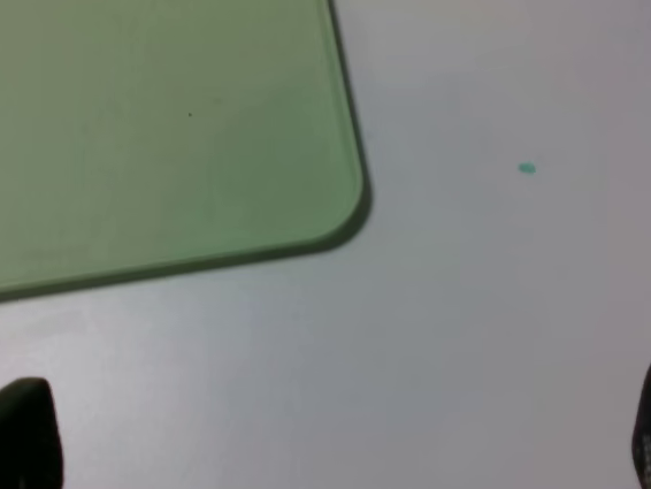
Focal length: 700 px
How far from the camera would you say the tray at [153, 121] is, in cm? 38.2 centimetres
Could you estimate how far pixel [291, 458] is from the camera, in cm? 33.0 centimetres
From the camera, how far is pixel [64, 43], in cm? 39.7 centimetres
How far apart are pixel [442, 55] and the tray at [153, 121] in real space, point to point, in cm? 16.4 centimetres
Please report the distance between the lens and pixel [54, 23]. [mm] 401 millimetres
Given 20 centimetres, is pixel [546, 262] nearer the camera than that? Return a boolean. false
